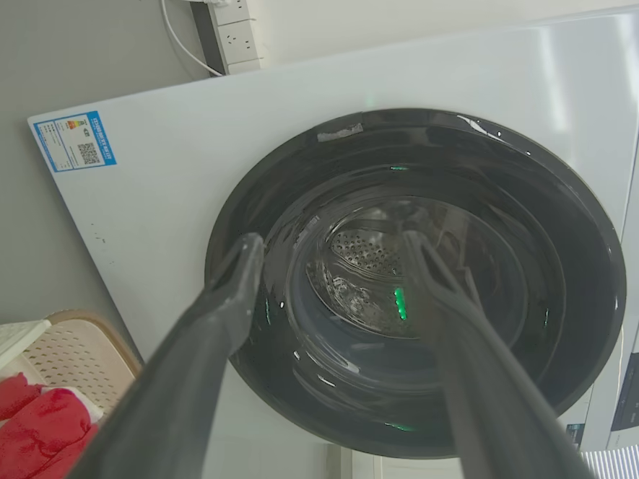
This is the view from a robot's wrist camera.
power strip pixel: (235,23)
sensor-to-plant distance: plant not found
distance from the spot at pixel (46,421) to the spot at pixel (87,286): 210 mm
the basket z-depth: 454 mm
